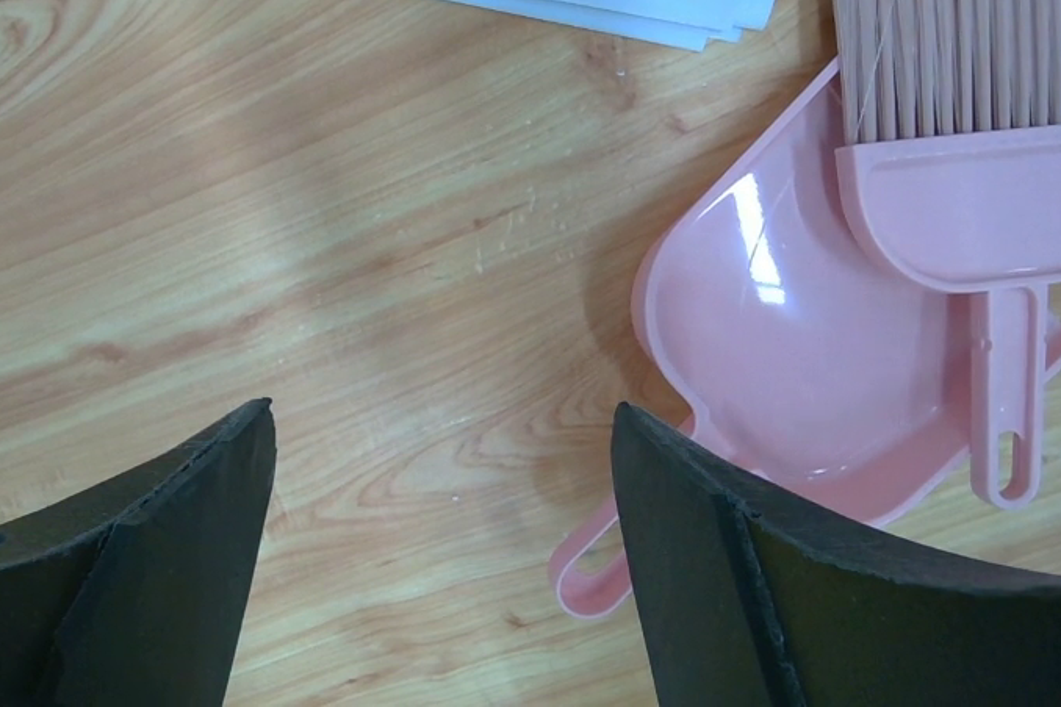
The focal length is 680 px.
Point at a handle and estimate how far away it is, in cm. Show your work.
Pixel: (1010, 315)
Edge pixels: (1009, 288), (1009, 507)
Apparent size = 507 - 288 = 219 px
Real size ≈ 7.9 cm
Distance from the camera = focal length · real size / apparent size = 680 · 7.9 / 219 = 24.5 cm
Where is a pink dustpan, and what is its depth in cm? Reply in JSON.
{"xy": [808, 348], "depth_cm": 25.5}
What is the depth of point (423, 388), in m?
0.259
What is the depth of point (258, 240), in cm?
24.5
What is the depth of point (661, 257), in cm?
21.6
